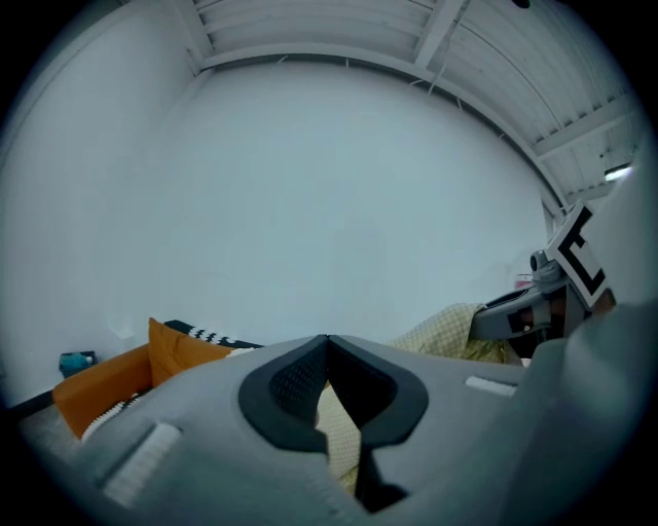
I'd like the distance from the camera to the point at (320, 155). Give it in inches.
About 28.1 in.

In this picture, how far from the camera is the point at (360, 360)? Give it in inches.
About 2.8 in.

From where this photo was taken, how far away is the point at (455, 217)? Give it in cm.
About 75.2 cm.

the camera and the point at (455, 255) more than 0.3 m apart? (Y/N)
Y.

